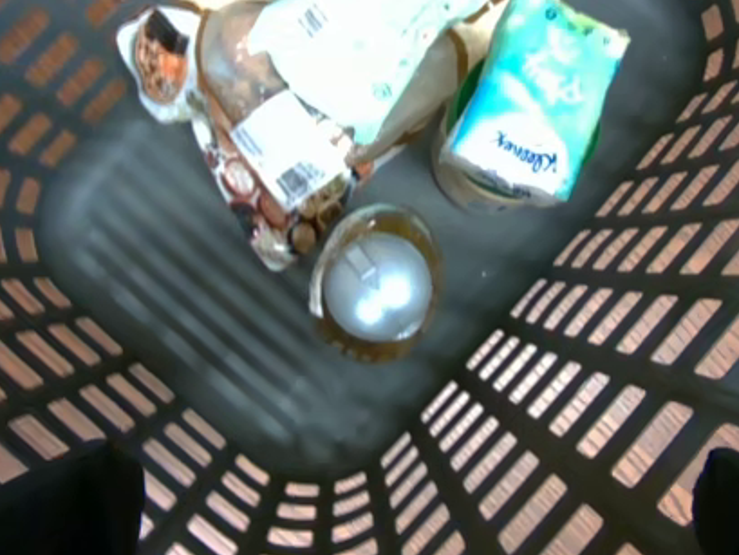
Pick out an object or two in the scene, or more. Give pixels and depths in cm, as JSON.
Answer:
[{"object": "barcode label", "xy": [291, 145], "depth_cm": 29.4}, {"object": "shiny-lidded jar", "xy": [371, 282], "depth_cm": 16.4}, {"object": "tissue pack", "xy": [528, 93], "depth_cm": 22.0}, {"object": "white pouch", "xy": [373, 11], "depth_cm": 28.0}]

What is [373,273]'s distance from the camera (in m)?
0.17

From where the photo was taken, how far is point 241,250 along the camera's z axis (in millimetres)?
330

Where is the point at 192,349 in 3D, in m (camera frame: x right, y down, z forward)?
(-0.096, 0.039, 0.329)

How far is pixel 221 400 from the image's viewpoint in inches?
12.87

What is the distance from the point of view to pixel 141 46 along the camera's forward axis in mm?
282

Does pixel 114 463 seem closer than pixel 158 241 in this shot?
Yes

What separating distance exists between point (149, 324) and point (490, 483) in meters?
0.21

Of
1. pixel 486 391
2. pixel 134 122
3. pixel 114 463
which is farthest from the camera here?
pixel 134 122

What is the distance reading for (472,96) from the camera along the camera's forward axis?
248mm

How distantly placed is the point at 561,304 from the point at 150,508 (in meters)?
0.19

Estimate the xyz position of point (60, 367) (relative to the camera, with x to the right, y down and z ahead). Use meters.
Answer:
(-0.129, 0.038, 0.256)

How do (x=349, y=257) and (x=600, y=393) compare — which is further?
(x=600, y=393)

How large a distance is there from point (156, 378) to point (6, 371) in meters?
0.09

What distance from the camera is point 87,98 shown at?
0.29 m

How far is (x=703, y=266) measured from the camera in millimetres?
192

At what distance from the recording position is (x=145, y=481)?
9.26 inches

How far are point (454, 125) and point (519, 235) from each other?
0.11 metres
